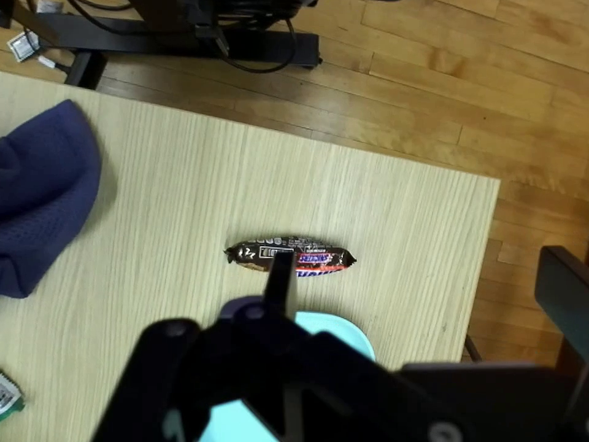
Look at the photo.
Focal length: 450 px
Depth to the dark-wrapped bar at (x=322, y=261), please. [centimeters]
Looking through the camera, the dark-wrapped bar at (x=322, y=261) is about 44.6 centimeters away.
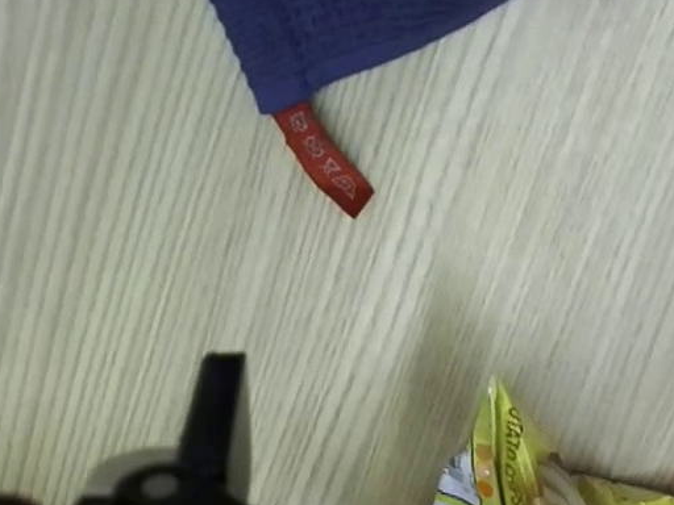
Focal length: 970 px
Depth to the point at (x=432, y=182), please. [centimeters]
Looking through the camera, the point at (x=432, y=182) is about 31.3 centimeters away.
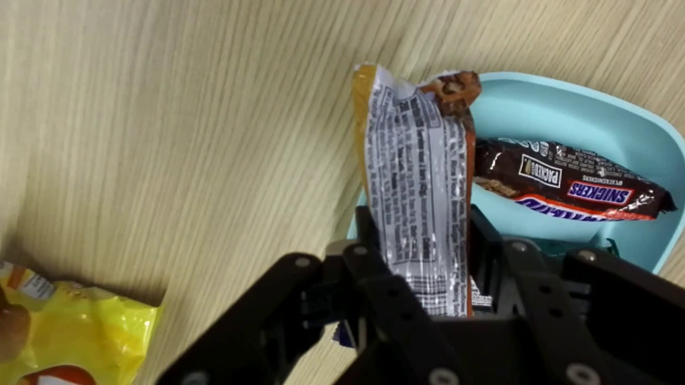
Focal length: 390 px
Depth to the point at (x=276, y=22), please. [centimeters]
Looking through the camera, the point at (x=276, y=22) is about 19.5 centimeters away.
